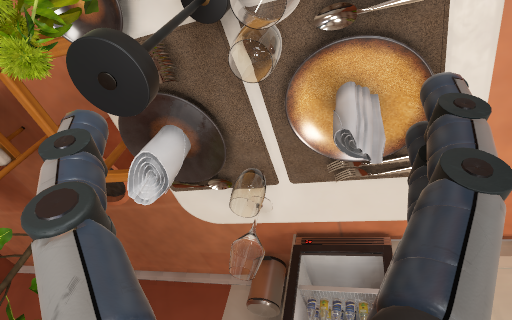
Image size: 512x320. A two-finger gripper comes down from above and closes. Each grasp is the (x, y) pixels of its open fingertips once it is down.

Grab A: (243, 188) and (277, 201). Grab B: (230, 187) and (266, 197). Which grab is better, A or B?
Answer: B

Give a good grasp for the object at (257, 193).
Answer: [[232, 186], [266, 199]]

